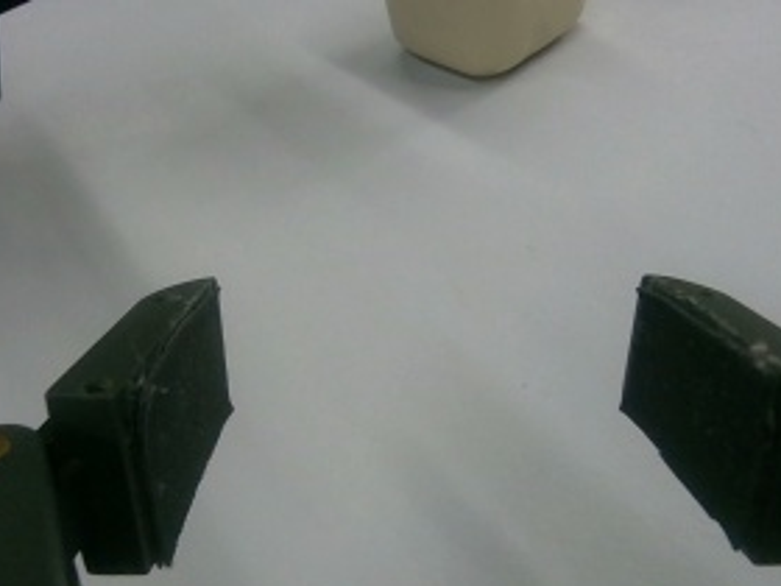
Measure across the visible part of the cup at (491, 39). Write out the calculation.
True size ~ 8.0 cm
Opposite edges: (397, 39), (556, 39)
Size in the image = 556 - 397 = 159 px
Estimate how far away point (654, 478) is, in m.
0.166
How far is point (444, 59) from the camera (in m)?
0.303
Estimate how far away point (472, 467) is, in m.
0.179
